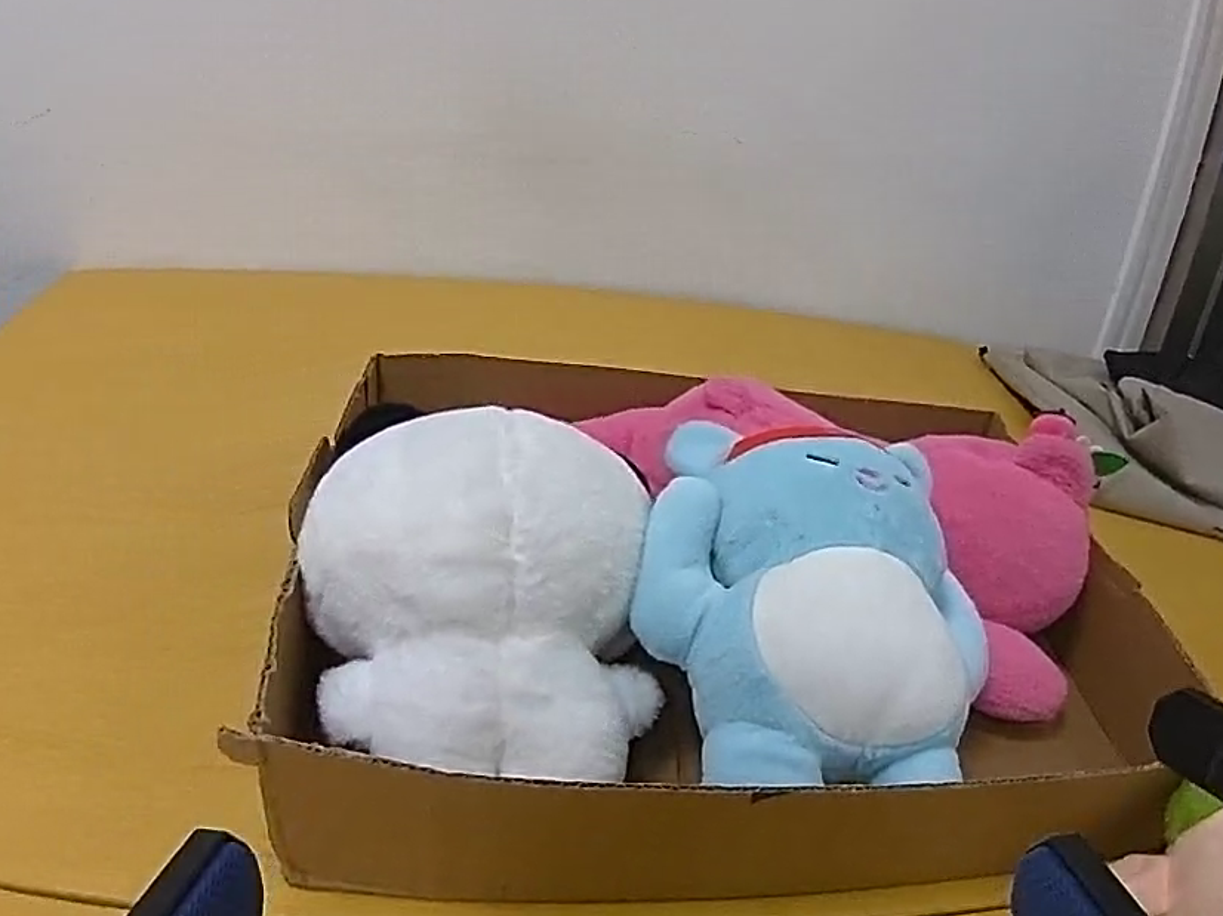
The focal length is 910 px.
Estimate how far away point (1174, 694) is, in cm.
17.8
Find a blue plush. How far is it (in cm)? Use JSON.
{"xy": [822, 626], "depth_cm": 35.0}
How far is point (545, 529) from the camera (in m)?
0.360
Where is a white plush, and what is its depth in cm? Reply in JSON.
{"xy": [474, 589], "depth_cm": 34.8}
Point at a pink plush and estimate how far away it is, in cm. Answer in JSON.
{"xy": [1007, 545], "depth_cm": 46.7}
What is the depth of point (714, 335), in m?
0.922
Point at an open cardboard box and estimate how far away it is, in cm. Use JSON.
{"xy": [696, 844], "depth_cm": 33.1}
